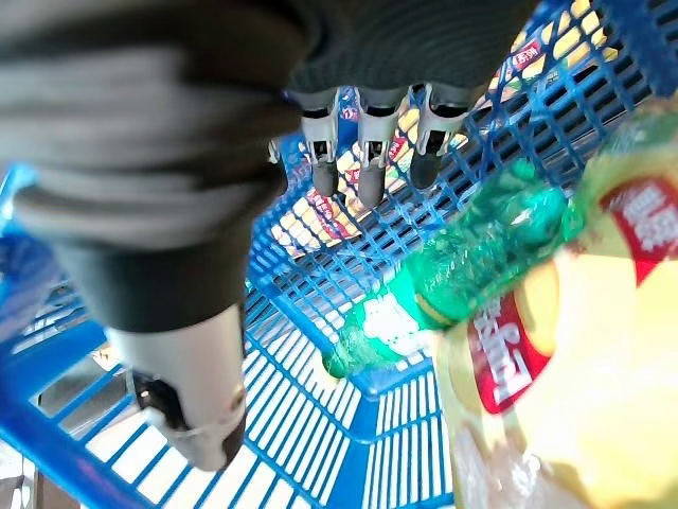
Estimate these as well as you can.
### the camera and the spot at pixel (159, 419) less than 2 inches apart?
no

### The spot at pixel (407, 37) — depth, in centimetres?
around 6.7 centimetres

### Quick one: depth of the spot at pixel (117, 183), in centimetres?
around 4.8 centimetres

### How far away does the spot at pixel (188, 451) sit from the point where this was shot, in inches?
around 3.4 inches

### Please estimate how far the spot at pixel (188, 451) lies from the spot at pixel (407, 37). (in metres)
around 0.107 metres

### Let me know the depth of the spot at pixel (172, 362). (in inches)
around 2.7 inches

